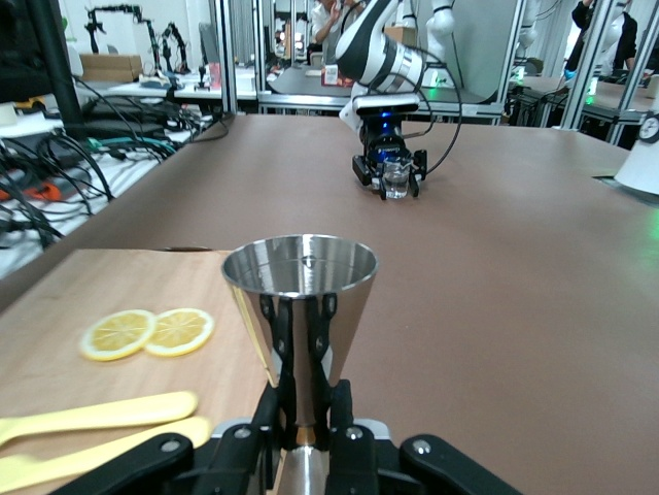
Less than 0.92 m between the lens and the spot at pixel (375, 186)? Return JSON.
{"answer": true}
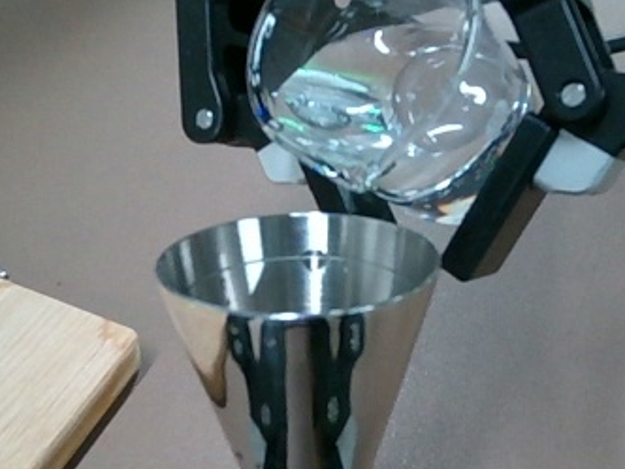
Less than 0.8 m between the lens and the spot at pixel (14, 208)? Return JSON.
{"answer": true}
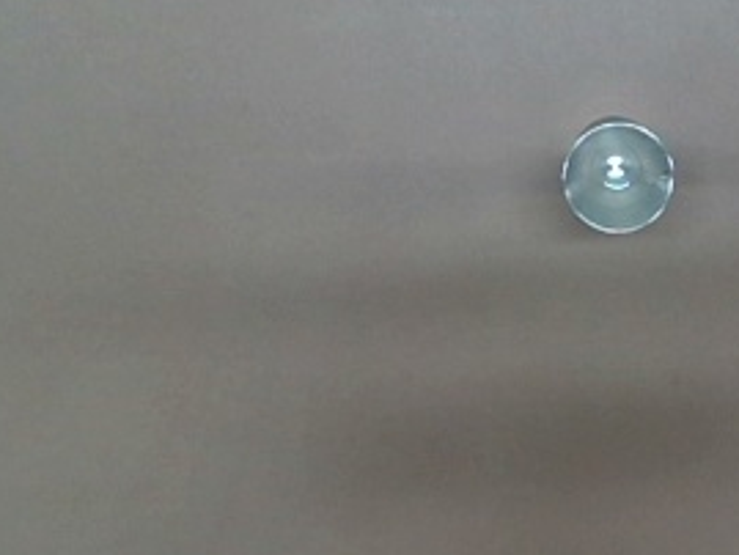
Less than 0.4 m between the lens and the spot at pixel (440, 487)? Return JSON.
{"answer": false}
